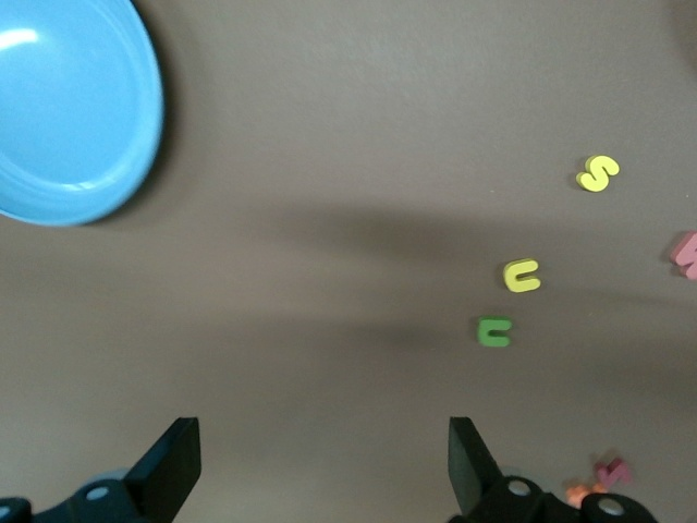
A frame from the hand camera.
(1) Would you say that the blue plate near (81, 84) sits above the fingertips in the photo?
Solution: yes
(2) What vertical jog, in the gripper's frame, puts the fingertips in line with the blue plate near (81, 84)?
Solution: 18.1 centimeters up
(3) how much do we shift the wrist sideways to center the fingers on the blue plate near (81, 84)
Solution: 18.7 centimeters to the left
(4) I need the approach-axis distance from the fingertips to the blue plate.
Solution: ~15.6 centimeters
